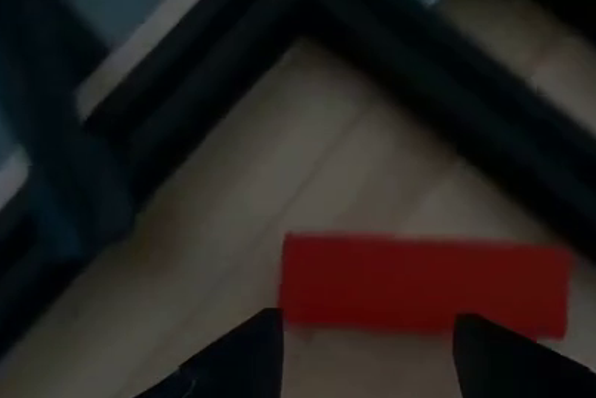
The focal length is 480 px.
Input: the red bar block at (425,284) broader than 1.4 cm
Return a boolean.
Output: true
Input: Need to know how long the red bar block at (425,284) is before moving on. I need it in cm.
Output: 7.5 cm
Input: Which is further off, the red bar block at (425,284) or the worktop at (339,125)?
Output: the worktop
